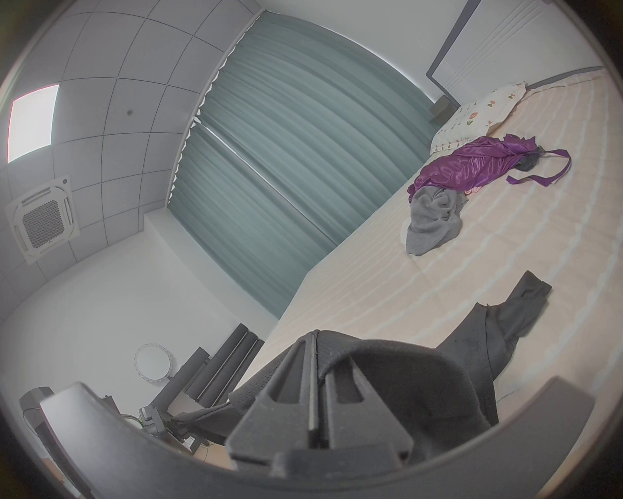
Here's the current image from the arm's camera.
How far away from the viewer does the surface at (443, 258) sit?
0.33 meters
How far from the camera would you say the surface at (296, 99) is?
1.34 meters
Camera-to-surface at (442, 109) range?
0.90 meters
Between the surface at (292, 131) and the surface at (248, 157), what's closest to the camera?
The surface at (292, 131)
